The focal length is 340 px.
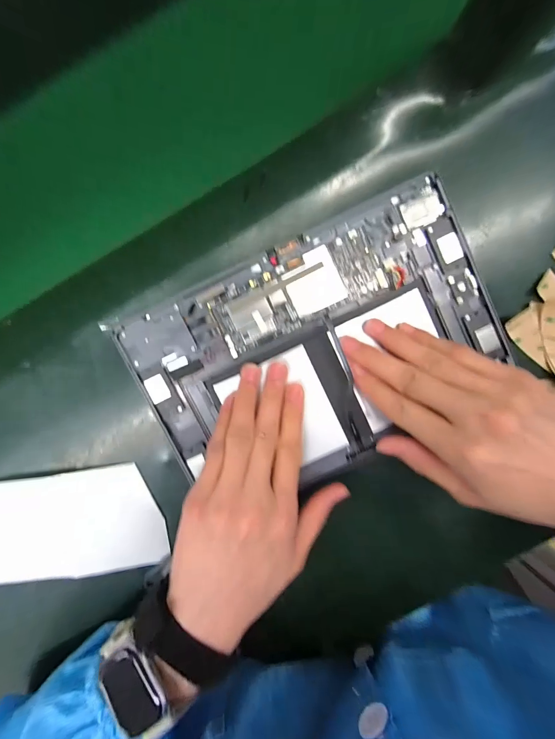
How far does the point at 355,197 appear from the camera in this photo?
23.3 cm

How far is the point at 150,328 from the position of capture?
0.241 meters

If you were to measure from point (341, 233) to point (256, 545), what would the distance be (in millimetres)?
216

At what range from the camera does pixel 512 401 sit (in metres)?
0.193

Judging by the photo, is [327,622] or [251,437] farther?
[327,622]

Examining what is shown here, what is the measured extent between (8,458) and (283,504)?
0.229 metres

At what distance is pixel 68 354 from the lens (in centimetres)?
27.2

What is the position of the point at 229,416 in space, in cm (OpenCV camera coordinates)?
(-3.4, 3.3, 23.4)

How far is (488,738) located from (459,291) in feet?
0.891

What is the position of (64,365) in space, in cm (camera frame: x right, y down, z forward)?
(-17.3, -0.3, 27.3)

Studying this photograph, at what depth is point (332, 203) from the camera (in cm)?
23.9

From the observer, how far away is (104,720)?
20.3 cm

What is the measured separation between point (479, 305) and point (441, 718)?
263 mm

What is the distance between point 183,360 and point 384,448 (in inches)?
6.14

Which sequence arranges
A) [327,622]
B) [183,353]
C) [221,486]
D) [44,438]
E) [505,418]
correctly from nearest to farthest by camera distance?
[505,418], [221,486], [183,353], [44,438], [327,622]

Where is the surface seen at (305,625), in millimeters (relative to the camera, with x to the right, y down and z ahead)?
(25, 230, 301)

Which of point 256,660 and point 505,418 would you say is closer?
point 505,418

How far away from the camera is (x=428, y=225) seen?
237mm

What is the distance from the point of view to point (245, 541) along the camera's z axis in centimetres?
20.4

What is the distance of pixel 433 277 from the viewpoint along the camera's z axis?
24.2 centimetres

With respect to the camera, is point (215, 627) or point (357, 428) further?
point (357, 428)

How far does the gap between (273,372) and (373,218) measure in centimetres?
13.0

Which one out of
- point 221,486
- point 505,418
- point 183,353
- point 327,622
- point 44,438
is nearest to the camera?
point 505,418
